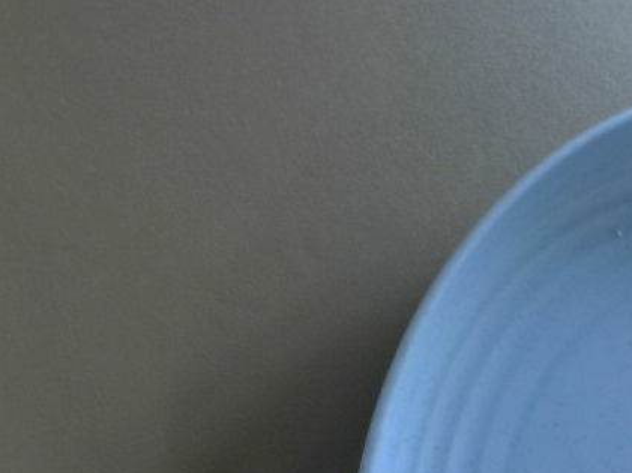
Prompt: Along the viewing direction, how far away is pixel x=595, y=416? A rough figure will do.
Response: The distance between the lens and pixel x=595, y=416 is 173 millimeters.

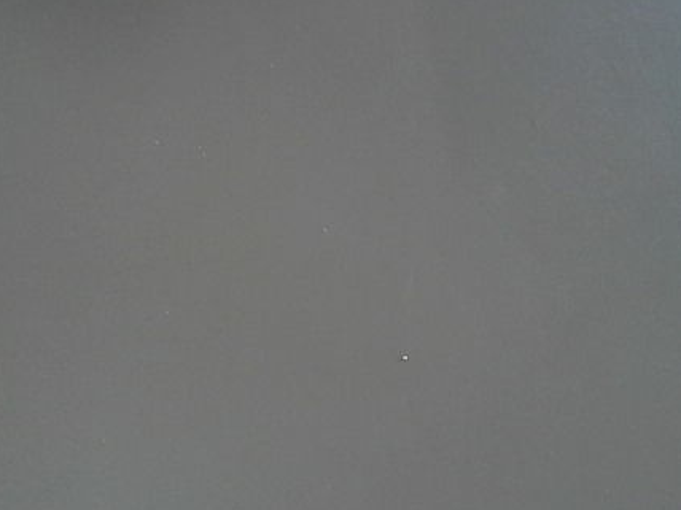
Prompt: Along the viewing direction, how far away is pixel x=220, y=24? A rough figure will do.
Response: The distance between the lens and pixel x=220, y=24 is 328 millimeters.

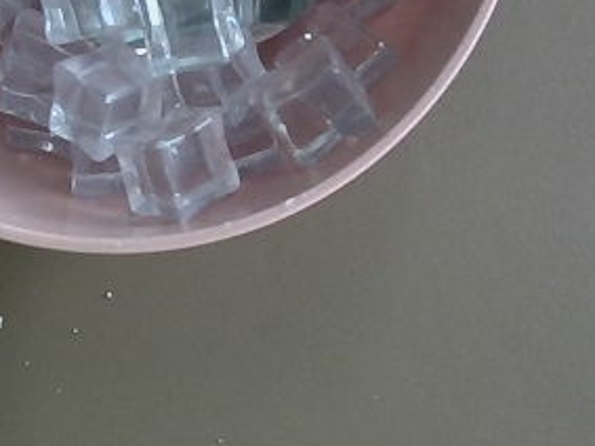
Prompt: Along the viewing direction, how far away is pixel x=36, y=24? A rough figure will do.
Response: The distance between the lens and pixel x=36, y=24 is 256 millimeters.

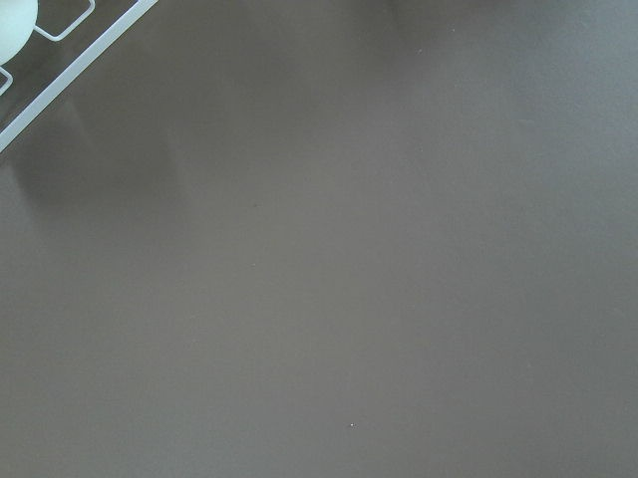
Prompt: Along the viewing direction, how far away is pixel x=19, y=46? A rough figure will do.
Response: The distance between the lens and pixel x=19, y=46 is 290 millimeters.

